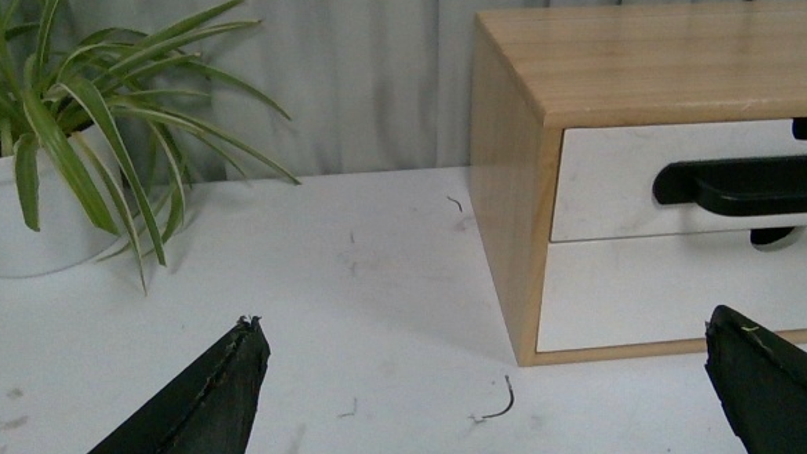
Only counting the approach direction, the handle is forward of the fingertip plane by 204 mm.
In the photo, the handle is found to the right of the gripper.
